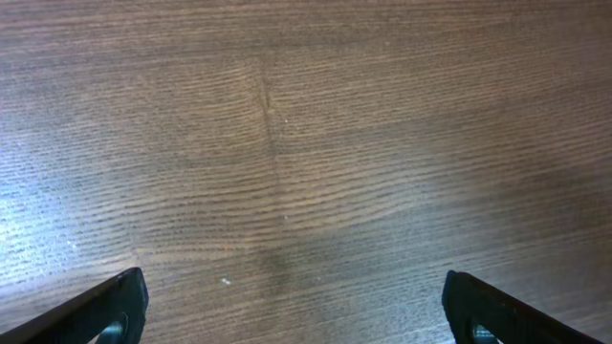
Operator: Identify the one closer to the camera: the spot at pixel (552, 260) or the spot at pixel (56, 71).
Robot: The spot at pixel (56, 71).
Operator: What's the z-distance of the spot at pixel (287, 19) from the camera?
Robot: 18.0 centimeters.
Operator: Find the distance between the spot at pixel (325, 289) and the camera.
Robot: 16.7 centimeters.
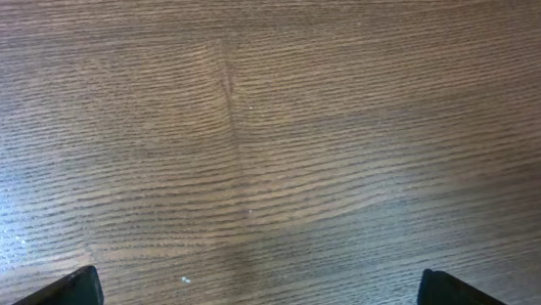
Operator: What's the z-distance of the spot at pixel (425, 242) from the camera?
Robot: 18.0 centimeters.
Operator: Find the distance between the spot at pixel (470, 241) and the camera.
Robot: 18.5 centimeters.
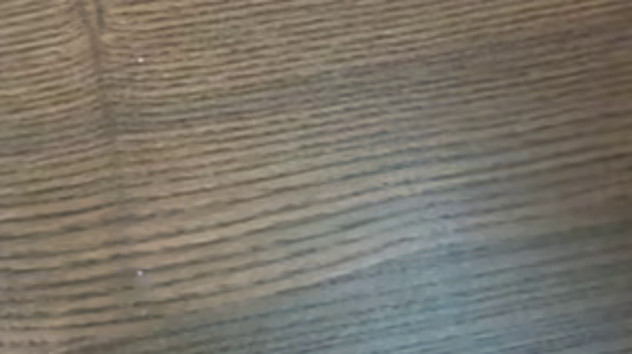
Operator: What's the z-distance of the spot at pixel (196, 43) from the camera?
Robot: 17.3 centimeters.
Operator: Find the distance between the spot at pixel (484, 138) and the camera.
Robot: 19.9 centimeters.
